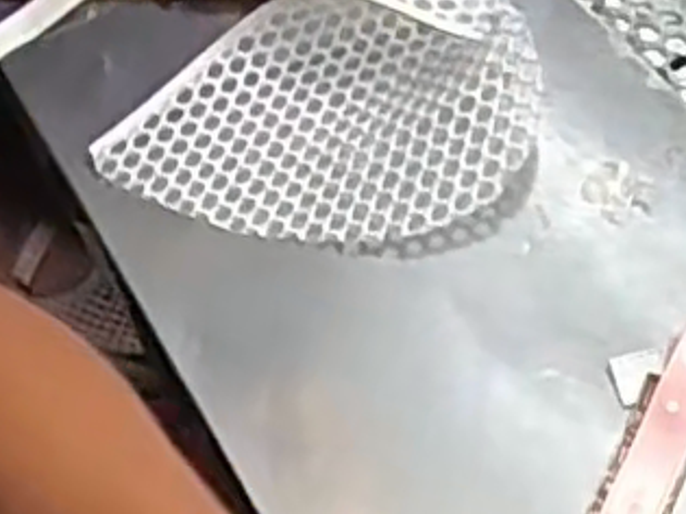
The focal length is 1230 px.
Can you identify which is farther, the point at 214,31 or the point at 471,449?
the point at 214,31

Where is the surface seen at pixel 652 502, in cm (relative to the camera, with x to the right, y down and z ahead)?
(11.1, 8.8, 44.0)

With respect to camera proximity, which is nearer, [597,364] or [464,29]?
[597,364]

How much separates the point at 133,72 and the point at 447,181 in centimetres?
16.7

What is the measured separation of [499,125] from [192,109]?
144mm

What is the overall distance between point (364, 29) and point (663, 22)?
0.15 meters

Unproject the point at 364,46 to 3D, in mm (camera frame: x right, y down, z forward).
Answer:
(10, -97, 570)

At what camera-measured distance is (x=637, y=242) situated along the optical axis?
50.4cm

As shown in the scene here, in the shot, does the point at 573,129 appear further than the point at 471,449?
Yes

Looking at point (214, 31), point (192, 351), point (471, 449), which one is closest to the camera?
point (471, 449)

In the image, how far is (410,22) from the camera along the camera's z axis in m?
0.56

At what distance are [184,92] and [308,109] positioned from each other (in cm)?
5.9

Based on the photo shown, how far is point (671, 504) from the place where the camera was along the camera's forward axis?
440 millimetres

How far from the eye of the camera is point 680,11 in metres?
0.60

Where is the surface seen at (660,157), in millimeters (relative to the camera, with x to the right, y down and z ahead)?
(135, -42, 516)

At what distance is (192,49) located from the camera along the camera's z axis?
0.59 meters

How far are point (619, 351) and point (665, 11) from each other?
0.21 meters

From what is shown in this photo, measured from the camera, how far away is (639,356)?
474mm

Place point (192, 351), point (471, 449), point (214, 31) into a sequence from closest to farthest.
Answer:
point (471, 449) < point (192, 351) < point (214, 31)

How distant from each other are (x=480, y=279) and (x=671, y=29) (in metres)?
0.18

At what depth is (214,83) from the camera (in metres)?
0.57

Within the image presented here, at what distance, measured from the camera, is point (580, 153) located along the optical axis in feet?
1.72

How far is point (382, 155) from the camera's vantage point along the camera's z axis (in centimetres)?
53.6
